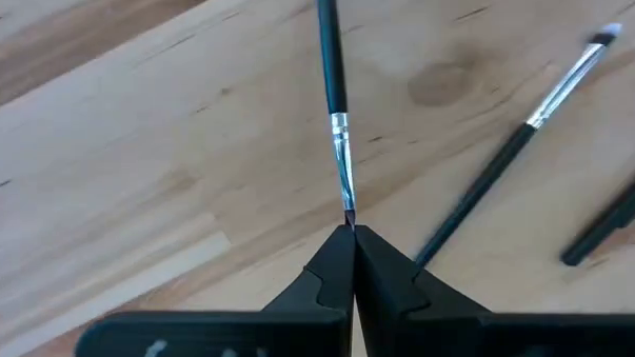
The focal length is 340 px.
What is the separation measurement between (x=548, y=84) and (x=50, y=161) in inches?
7.91

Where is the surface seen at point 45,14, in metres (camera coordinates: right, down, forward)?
(-0.093, -0.056, 0.119)

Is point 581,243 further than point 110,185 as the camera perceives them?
Yes

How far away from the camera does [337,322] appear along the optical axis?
35 mm

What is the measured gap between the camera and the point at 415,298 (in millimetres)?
62

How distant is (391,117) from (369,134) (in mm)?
11

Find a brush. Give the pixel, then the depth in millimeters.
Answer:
[334,108], 129 millimeters

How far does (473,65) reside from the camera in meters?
0.135

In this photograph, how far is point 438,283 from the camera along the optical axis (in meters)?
0.068

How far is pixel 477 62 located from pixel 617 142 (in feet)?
0.255

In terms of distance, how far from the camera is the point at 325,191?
143 mm

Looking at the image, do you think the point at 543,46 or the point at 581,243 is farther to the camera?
the point at 581,243

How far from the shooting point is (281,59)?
129mm

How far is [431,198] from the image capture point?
147 mm

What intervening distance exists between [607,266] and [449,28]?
0.465ft

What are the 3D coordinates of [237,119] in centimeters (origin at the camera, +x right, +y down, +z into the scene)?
(-3.1, -2.3, 13.3)

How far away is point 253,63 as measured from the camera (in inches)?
5.07
